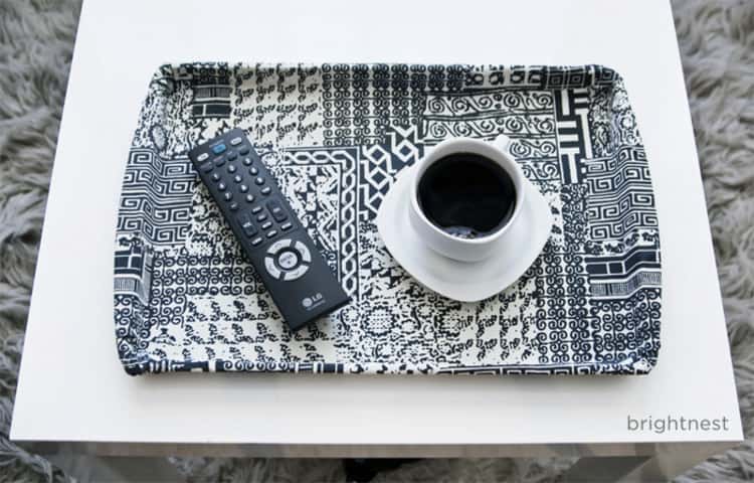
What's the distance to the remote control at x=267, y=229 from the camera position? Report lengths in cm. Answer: 88.3 centimetres.
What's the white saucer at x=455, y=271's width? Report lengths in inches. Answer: 4.9 inches.
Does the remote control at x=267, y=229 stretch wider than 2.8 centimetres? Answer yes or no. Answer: Yes.
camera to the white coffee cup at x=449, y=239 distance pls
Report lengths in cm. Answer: 83.8 centimetres.
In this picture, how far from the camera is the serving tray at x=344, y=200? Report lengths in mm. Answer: 916 millimetres.
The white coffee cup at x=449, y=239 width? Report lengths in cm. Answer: 8.3 centimetres.
